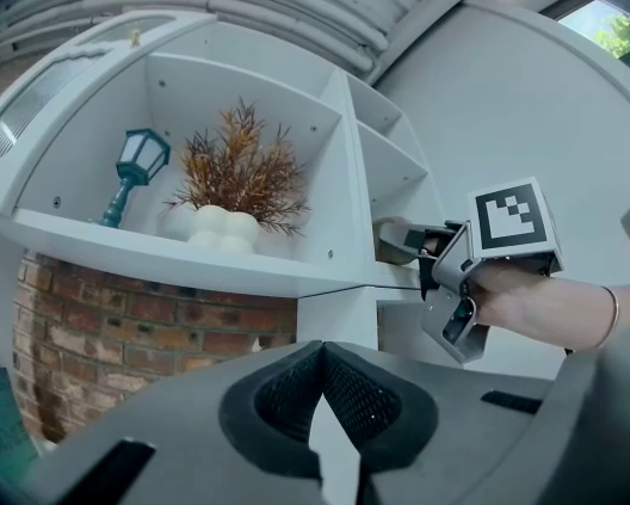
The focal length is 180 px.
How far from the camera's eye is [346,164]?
0.261 meters

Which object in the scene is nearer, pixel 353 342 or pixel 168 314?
pixel 353 342

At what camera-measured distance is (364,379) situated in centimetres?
6.7

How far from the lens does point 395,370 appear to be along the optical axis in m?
0.067

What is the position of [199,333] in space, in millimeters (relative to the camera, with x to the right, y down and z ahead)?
(-262, 184, 350)

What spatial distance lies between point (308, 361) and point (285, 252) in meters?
0.302

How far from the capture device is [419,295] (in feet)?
0.809

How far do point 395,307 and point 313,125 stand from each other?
1.600ft

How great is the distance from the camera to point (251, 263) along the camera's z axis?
0.150 meters

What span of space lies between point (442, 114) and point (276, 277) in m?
0.977

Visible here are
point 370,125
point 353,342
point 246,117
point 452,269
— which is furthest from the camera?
point 370,125

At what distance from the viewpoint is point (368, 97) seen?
0.486 metres

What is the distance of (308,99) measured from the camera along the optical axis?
27.3 cm

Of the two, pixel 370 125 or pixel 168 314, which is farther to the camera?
pixel 370 125

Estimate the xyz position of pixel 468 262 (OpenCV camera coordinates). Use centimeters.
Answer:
(12.9, 0.8, 12.4)

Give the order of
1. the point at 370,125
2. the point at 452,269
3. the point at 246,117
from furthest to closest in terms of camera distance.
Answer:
the point at 370,125
the point at 246,117
the point at 452,269

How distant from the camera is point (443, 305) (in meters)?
0.147

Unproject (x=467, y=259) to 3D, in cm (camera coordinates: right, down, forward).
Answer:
(12.8, 0.6, 12.4)

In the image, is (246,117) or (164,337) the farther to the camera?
(164,337)

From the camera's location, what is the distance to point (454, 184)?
53.4 centimetres

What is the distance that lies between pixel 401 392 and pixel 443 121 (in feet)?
3.202

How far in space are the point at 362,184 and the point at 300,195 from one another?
15.3 cm

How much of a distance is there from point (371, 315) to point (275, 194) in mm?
252
